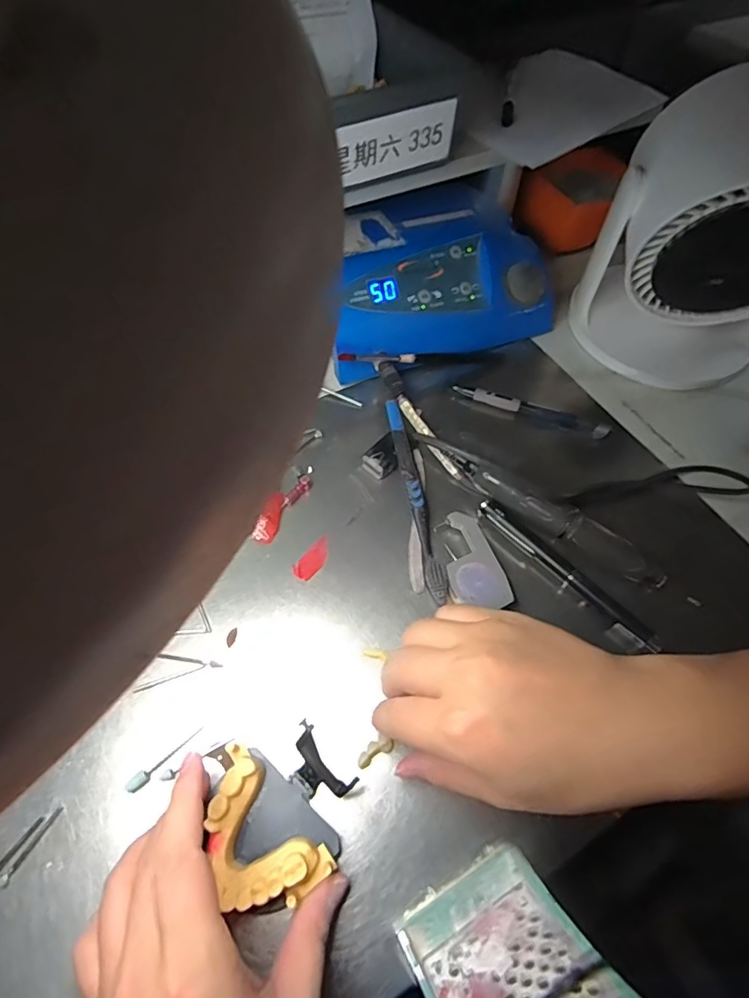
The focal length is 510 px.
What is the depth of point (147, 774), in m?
0.289
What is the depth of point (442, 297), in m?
0.445
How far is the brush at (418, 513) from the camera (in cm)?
38.5
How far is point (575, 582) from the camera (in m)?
0.354
